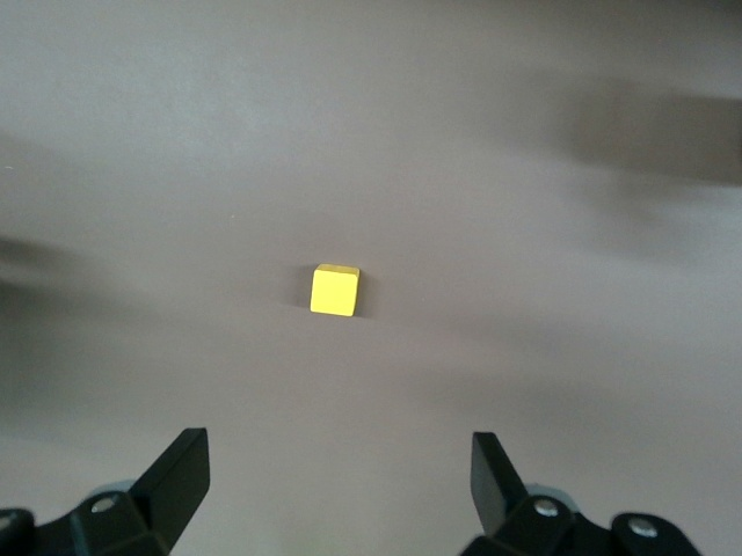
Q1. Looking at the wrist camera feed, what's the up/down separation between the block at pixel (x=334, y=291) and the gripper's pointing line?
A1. 6 millimeters up.

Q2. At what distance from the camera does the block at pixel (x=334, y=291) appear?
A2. About 513 millimeters.

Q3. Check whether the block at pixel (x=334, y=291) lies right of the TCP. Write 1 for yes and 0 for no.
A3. 0

